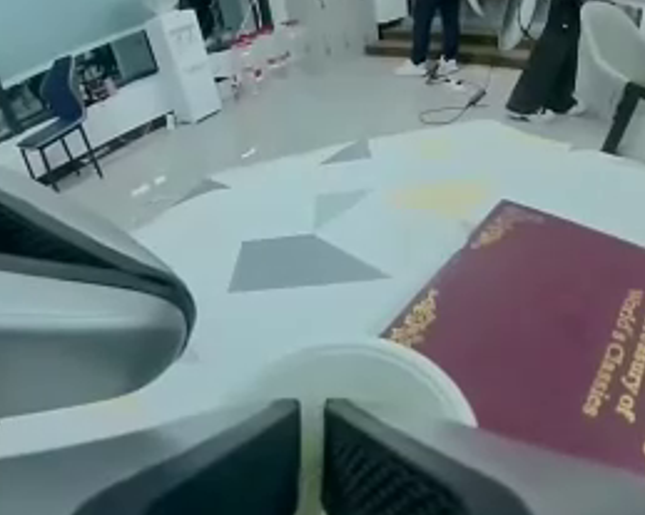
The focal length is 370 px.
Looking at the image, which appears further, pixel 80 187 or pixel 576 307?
pixel 80 187

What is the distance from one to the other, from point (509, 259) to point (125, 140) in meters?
3.12

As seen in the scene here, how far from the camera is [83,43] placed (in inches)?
92.38

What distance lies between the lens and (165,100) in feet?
8.95

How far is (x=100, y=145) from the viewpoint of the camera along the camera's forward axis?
2.52 metres

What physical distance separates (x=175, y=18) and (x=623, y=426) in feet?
9.84

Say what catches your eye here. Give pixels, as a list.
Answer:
- white cup (372, 384)

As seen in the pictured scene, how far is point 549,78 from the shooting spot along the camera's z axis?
180.4 cm

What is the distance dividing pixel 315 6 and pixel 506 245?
3.51m

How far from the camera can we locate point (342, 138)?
214.0 cm

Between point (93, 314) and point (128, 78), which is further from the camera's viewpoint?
point (128, 78)

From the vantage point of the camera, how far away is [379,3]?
3.38m

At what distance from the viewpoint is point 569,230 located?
19.2 cm

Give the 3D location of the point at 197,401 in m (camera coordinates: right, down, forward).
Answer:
(-0.071, 0.084, 0.205)

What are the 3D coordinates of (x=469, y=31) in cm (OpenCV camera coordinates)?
(133.1, -200.0, 286.9)

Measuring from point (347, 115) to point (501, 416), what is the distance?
246.6 centimetres

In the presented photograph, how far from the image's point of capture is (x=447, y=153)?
1.198ft

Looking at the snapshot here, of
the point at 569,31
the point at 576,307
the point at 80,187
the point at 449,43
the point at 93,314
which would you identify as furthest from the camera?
the point at 449,43
